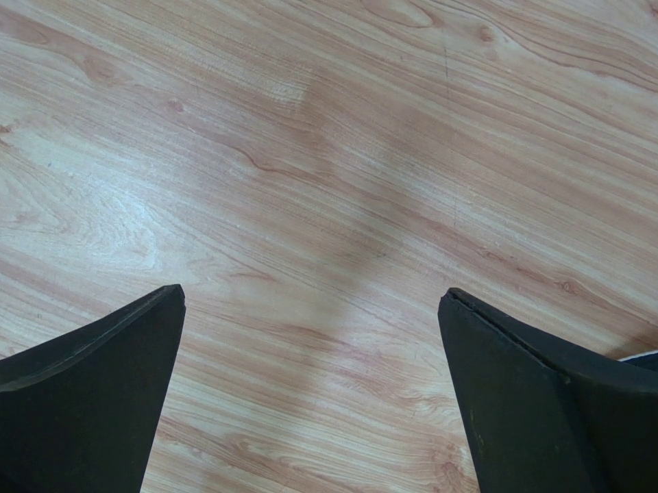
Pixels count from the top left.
(1) Need to know if the surface at (x=29, y=465) is further from the camera than the surface at (x=161, y=66).
Solution: no
(2) Estimate depth: the surface at (x=653, y=424).
Solution: 0.057 metres
(3) Is the surface at (x=285, y=322) out past 0.7 metres from the camera?
Solution: no
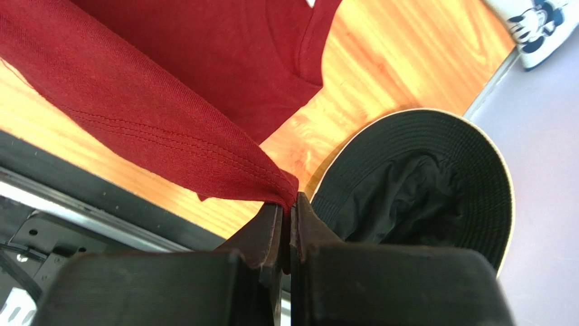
(4) Need to know if the surface at (x=353, y=20) is further from the camera than the surface at (x=371, y=182).
Solution: no
(5) Estimate depth: the surface at (x=462, y=167).
Solution: 0.347 metres
(6) Is the surface at (x=429, y=31) out past 0.16 metres from the camera?
Solution: yes
